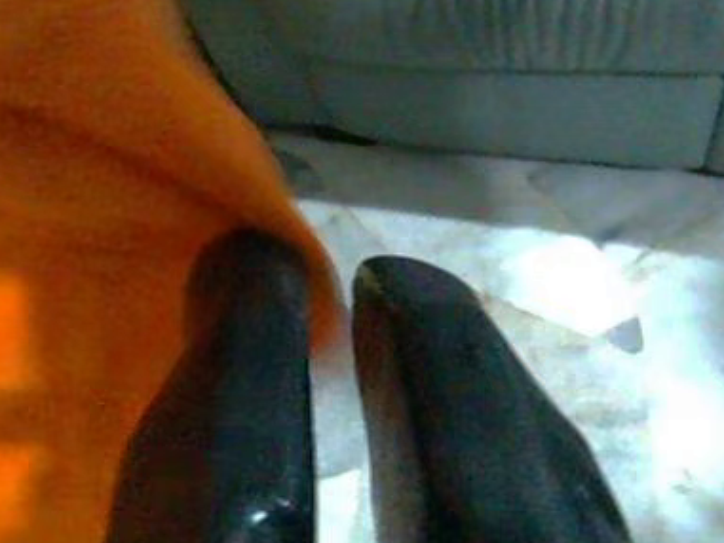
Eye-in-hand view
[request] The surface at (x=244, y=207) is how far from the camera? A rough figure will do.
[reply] about 9 centimeters
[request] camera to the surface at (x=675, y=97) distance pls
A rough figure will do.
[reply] about 94 centimeters
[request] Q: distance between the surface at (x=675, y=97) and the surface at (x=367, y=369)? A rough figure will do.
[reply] about 96 centimeters
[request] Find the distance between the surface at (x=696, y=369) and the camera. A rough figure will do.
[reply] about 92 centimeters
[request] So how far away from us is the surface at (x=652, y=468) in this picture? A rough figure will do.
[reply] about 86 centimeters
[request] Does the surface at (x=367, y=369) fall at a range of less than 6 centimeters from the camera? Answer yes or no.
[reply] no
